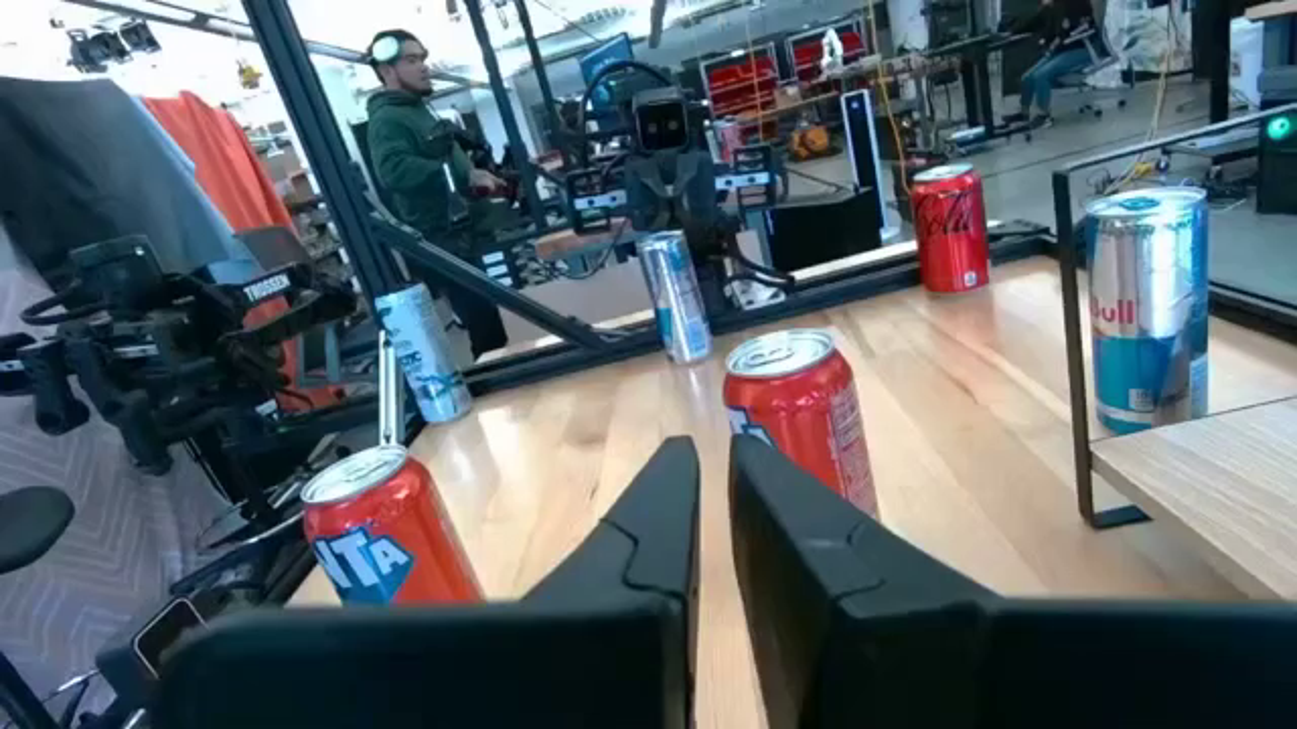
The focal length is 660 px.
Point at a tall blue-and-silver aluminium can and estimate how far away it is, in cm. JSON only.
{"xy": [1146, 252], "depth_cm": 28.9}
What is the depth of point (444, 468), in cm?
62.0
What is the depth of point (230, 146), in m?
2.081
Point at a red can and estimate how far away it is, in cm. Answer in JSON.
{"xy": [379, 529], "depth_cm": 31.2}
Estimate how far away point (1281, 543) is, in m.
0.231
